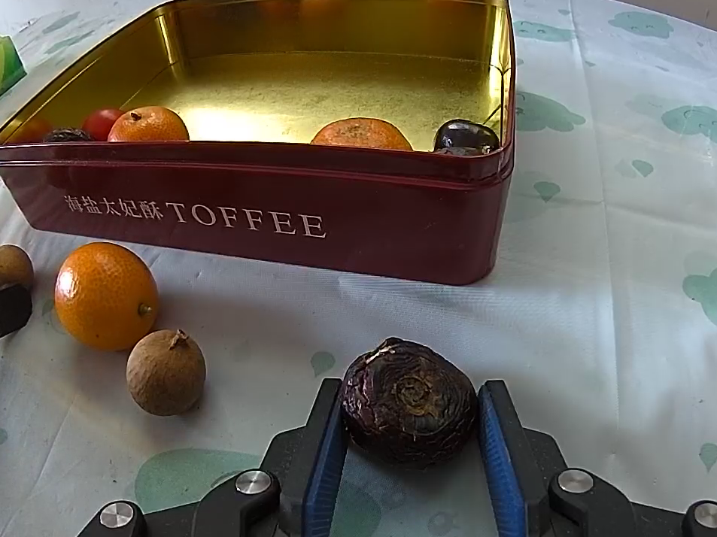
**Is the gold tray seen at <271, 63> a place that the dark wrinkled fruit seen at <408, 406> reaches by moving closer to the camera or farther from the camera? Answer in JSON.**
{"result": "farther"}

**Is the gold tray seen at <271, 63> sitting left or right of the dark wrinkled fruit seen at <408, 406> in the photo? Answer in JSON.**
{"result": "left"}

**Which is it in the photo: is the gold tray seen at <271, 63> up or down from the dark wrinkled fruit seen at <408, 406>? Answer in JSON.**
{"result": "up"}

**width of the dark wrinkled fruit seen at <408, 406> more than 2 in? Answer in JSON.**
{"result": false}

